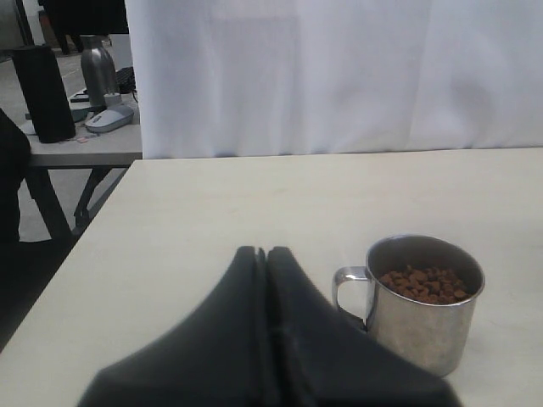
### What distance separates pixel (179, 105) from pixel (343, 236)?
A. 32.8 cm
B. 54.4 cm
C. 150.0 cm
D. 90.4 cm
A

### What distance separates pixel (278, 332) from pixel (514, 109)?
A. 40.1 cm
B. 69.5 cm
B

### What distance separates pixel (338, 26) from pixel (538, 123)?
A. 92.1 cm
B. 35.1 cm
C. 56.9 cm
B

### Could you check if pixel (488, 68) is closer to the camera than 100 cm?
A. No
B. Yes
B

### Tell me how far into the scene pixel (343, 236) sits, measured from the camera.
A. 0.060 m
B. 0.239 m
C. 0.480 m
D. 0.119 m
C

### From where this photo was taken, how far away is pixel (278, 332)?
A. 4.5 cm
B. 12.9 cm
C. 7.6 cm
C

